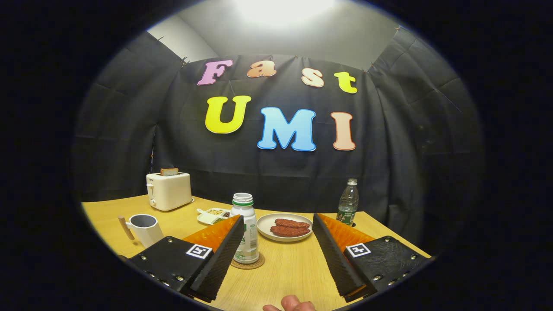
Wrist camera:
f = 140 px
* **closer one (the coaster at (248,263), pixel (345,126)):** The coaster at (248,263).
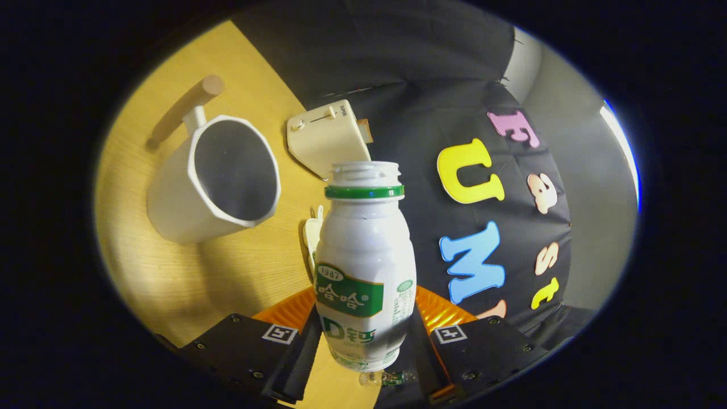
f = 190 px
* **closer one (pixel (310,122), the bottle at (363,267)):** The bottle at (363,267).
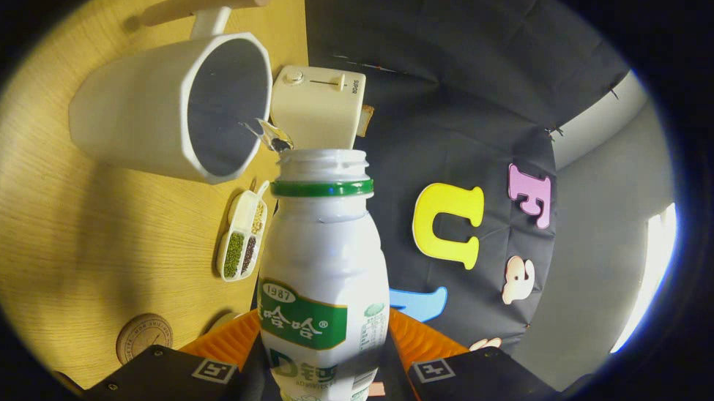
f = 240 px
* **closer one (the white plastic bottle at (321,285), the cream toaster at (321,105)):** The white plastic bottle.
